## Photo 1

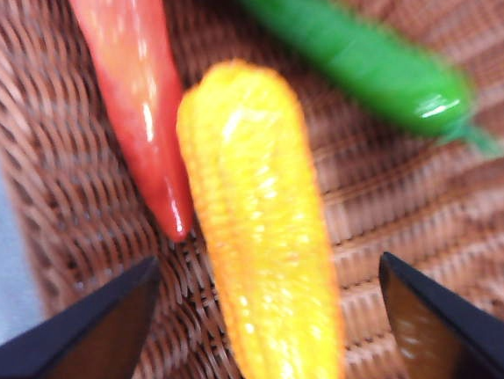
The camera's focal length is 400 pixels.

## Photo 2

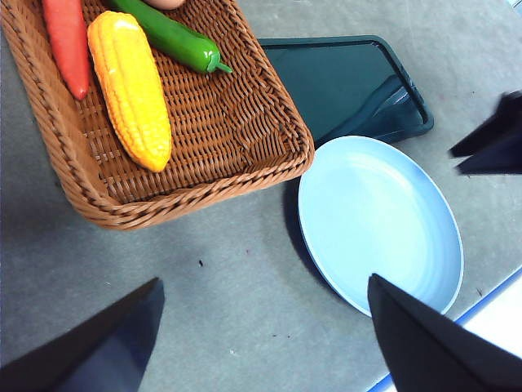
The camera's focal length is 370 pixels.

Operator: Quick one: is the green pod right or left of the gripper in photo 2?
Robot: left
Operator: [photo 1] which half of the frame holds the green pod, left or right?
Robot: right
